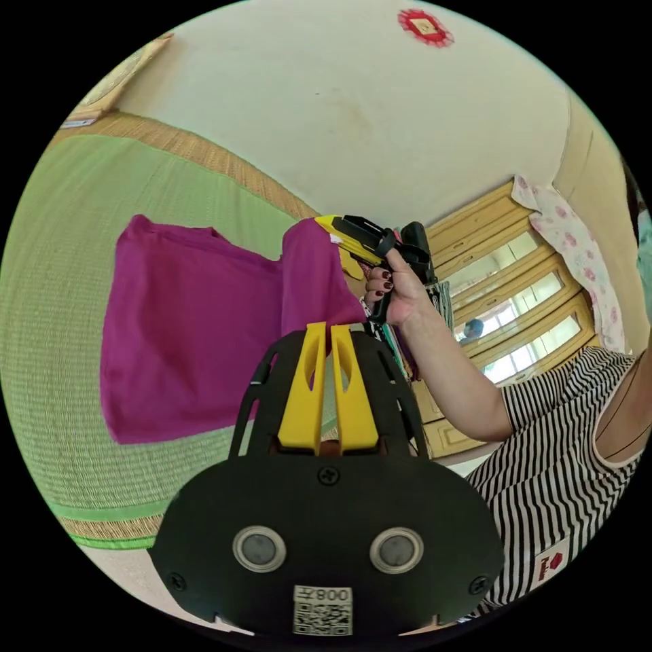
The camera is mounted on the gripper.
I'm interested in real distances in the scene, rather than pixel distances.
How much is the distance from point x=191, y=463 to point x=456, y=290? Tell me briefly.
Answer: The distance of point x=191, y=463 from point x=456, y=290 is about 1785 mm.
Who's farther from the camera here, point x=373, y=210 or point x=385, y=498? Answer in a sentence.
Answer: Comparing point x=373, y=210 with point x=385, y=498, the object at greater depth is point x=373, y=210.
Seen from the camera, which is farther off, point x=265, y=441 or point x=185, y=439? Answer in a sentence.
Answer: Given point x=265, y=441 and point x=185, y=439, the farther one from the lens is point x=185, y=439.
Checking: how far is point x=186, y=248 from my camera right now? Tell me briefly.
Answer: Point x=186, y=248 appears at a camera distance of 256 mm.
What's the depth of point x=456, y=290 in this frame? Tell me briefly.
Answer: The range from the camera to point x=456, y=290 is 1359 mm.
